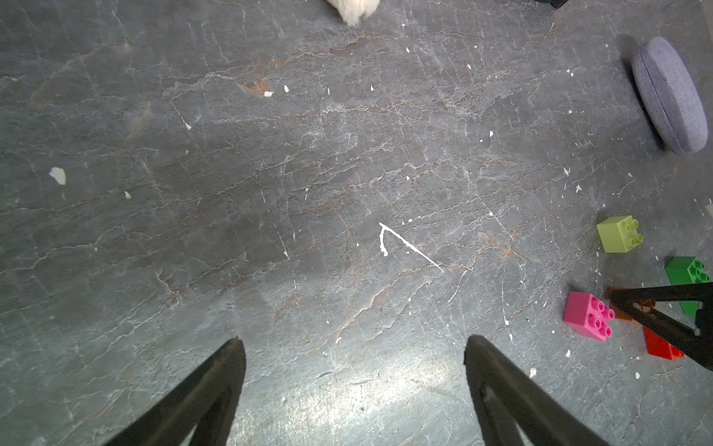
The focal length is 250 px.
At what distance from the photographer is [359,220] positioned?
19.5 cm

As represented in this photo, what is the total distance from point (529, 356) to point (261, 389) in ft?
0.764

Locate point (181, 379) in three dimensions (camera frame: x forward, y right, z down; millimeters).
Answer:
(146, -102, 91)

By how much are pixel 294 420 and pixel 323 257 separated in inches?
3.91

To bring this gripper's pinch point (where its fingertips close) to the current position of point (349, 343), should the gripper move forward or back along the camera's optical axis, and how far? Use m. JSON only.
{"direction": "forward", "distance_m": 0.085}

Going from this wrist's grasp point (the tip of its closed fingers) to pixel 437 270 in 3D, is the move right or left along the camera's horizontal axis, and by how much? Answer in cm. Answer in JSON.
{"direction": "right", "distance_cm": 6.9}

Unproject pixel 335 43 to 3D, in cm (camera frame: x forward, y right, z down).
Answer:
(21.0, -1.7, -13.3)

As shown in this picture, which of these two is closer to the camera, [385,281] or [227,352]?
[227,352]

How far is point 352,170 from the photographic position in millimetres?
199

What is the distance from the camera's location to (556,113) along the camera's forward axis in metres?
0.294

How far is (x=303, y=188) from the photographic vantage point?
0.184 metres

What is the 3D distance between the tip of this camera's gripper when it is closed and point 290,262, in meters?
0.093

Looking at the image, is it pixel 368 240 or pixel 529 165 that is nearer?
pixel 368 240

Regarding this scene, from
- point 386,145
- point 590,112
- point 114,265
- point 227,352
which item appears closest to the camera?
point 227,352

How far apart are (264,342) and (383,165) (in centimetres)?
15.0

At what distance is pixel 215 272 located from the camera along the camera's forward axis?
0.159 metres

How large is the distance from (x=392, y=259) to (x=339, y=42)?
17.5 centimetres

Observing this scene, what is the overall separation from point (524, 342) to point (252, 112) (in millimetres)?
298

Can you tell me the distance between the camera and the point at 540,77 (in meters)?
0.294

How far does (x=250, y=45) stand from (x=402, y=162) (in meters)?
0.144

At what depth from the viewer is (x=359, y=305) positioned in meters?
0.186

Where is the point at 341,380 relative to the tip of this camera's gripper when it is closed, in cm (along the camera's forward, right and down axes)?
(7.9, -1.0, 5.9)

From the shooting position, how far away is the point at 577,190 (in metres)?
0.287

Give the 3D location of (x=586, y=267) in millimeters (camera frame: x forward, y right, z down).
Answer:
(274, 253, 55)

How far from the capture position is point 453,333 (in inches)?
8.20

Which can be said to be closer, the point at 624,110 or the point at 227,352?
the point at 227,352

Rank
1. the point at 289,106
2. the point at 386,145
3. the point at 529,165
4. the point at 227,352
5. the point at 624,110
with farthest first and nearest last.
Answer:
the point at 624,110
the point at 529,165
the point at 386,145
the point at 289,106
the point at 227,352
